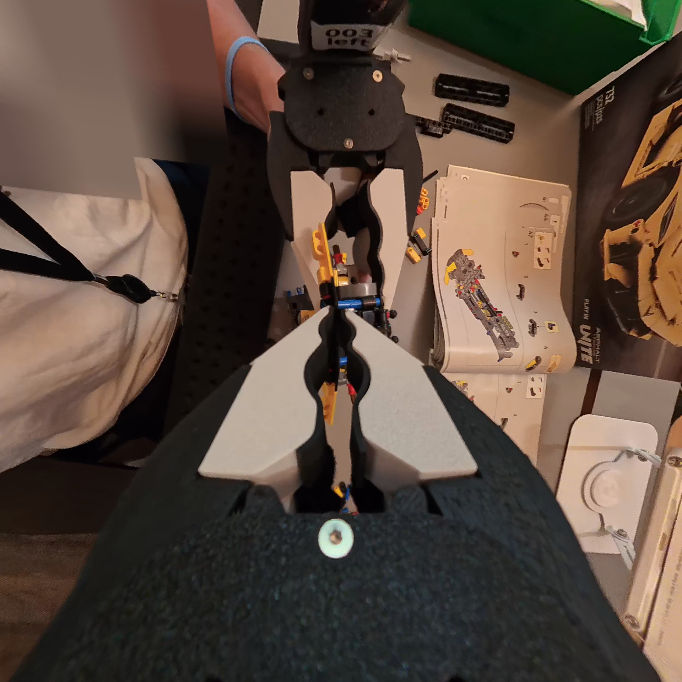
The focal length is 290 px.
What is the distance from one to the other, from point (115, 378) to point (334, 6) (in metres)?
0.391

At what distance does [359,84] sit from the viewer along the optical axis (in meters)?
0.168

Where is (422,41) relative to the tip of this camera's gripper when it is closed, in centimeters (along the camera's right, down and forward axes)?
(10.8, -37.8, 22.4)

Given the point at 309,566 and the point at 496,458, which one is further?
the point at 496,458

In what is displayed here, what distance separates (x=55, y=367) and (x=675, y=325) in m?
0.628

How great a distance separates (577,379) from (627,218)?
0.765ft

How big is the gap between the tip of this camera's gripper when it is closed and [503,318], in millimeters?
325

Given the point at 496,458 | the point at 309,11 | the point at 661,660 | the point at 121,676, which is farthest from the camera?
the point at 661,660

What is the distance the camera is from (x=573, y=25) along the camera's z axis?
1.054 feet

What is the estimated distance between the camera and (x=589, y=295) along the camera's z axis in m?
0.412

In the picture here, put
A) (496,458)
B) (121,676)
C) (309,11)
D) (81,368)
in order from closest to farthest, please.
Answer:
(121,676) → (496,458) → (309,11) → (81,368)

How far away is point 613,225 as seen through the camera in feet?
1.241

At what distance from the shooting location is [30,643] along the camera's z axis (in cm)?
102.3

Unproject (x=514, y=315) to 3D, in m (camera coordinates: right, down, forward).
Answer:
(0.238, -0.035, 0.393)

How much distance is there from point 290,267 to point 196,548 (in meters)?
0.354

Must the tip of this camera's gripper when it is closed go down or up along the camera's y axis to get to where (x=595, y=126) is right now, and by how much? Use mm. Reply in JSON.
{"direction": "up", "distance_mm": 281}

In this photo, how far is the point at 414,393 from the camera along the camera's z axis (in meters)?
0.084

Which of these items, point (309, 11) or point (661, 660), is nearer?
point (309, 11)

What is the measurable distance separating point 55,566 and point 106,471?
1.138m

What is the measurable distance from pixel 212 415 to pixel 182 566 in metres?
0.037

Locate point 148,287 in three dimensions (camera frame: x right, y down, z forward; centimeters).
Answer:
(-22.7, -6.4, 33.8)

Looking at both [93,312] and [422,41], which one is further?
[422,41]

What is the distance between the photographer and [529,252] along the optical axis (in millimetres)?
420

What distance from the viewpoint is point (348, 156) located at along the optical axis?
0.580 ft

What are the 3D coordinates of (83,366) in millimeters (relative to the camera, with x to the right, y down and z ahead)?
(-241, 24, 268)

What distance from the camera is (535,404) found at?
0.438m

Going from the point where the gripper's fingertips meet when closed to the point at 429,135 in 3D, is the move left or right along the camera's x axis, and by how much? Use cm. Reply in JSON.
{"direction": "right", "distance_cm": 12.1}
